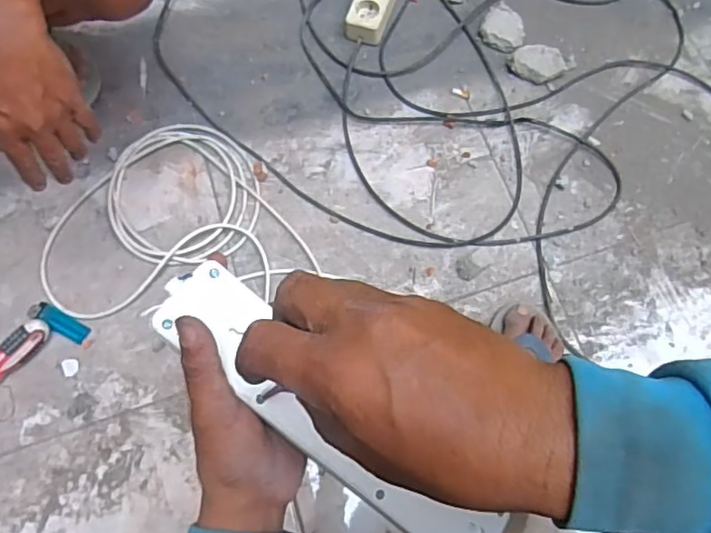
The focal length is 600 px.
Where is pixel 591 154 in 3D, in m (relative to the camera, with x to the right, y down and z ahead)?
(0.352, -0.167, 0.857)

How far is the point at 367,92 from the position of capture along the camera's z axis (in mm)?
899

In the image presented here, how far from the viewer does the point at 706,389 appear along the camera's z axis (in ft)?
0.72

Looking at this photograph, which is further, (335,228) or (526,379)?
(335,228)

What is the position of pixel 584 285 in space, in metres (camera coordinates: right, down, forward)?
(0.312, 0.025, 0.795)

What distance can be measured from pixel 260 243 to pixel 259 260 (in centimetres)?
2.5

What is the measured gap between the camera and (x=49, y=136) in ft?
1.95

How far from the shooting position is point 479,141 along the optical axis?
87.0 cm

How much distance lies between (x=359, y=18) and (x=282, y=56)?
5.26 inches

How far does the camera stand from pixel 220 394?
0.36 meters

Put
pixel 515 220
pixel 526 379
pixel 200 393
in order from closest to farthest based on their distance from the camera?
1. pixel 526 379
2. pixel 200 393
3. pixel 515 220

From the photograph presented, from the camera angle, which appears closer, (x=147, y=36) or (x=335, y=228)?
(x=335, y=228)

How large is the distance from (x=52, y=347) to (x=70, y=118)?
1.041 ft

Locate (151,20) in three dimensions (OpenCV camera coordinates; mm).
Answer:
(-318, -390, 943)

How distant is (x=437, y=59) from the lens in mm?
913

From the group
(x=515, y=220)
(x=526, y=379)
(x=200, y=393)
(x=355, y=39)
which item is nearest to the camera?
(x=526, y=379)

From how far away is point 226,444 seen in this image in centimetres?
36.1

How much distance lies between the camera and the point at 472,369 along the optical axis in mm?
226

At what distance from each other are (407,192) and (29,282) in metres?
0.51

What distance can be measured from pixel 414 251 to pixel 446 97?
0.853ft

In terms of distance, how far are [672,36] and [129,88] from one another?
2.844 feet

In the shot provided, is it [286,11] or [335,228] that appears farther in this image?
[286,11]

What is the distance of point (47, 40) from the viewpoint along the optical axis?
1.876 feet
